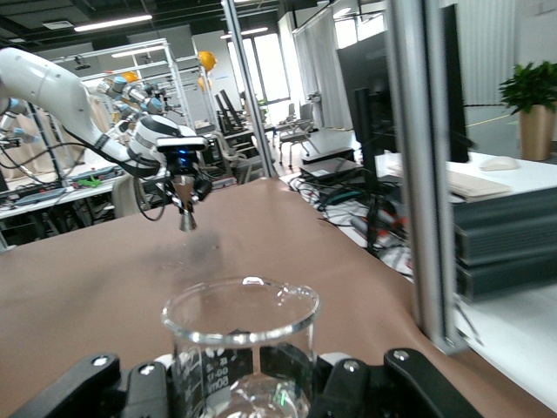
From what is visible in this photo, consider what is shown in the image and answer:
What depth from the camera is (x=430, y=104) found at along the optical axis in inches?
13.60

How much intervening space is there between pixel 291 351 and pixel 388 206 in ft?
2.487

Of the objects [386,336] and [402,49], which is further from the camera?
[386,336]

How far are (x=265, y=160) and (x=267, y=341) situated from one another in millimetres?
1448

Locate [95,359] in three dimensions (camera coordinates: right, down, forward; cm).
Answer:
(-5.5, 4.4, 9.9)

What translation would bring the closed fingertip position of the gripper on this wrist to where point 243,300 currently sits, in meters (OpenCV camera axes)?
(-0.007, -0.015, 0.001)

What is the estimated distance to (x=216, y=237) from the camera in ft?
3.283

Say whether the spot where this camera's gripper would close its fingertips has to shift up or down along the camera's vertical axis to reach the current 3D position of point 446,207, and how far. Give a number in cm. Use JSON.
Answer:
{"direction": "up", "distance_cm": 6.3}

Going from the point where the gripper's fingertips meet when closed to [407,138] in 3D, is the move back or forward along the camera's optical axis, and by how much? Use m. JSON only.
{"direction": "forward", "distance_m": 0.201}

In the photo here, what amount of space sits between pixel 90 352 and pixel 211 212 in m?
0.704

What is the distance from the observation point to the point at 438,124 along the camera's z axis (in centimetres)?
35.2

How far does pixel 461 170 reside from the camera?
1.114 metres

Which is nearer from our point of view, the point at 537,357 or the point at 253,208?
the point at 537,357

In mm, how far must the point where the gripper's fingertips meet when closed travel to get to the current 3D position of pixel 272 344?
58

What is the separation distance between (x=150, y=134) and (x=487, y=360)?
2.613ft

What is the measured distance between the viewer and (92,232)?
1353mm

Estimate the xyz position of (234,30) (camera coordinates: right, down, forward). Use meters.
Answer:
(-0.184, -0.715, 1.335)

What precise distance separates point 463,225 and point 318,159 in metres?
0.992

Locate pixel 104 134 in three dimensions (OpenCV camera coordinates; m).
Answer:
(-0.424, -0.182, 0.803)

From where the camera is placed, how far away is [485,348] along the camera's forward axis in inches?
17.41

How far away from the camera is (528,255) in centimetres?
50.3

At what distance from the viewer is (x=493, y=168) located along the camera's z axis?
1.059 metres

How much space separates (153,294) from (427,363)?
0.748 m

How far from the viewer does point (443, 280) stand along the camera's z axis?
41.5 centimetres

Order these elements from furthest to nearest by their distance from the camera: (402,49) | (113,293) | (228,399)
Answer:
(113,293), (402,49), (228,399)

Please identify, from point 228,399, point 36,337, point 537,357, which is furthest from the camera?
point 36,337

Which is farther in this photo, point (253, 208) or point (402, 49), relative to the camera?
point (253, 208)
